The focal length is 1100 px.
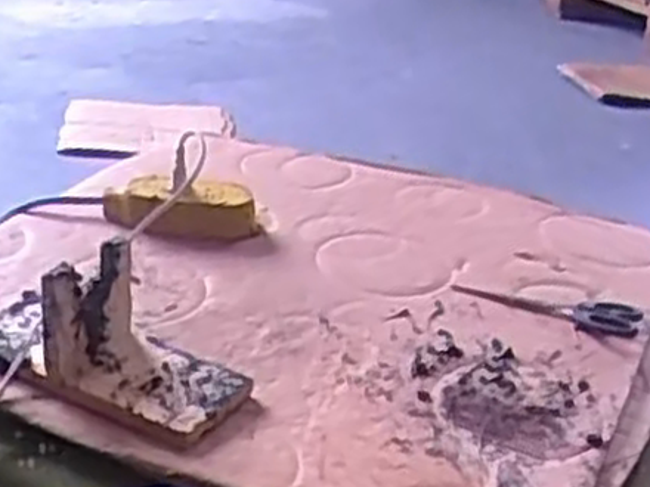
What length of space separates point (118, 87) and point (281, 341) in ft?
5.08

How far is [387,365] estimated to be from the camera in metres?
0.81

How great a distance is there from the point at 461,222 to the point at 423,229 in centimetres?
4.2

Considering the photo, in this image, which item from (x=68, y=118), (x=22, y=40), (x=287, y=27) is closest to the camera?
(x=68, y=118)

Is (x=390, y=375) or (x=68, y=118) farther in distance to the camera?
(x=68, y=118)

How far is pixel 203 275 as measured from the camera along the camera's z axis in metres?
0.90

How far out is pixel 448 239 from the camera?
1015mm

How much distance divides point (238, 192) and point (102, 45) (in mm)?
1675

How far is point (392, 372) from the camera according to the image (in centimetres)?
80.0

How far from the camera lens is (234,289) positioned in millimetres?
888

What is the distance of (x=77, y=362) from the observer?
2.413ft

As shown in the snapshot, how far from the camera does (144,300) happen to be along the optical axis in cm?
83.8

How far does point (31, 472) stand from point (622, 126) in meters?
2.02

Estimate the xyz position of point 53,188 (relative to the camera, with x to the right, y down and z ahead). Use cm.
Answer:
(-46.9, -9.6, 188.9)

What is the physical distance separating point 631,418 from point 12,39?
82.15 inches

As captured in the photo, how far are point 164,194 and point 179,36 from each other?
1806 mm

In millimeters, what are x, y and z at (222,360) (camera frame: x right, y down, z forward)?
(-75, 86, 799)

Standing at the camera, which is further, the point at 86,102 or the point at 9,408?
the point at 86,102

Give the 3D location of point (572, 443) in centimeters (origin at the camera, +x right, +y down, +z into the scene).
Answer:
(16.5, 13.4, 73.9)

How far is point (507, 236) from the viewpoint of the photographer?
3.342 feet

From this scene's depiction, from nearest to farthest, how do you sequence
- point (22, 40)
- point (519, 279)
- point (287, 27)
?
point (519, 279) < point (22, 40) < point (287, 27)

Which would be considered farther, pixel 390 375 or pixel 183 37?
pixel 183 37

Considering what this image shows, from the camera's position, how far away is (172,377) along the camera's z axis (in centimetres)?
75.2
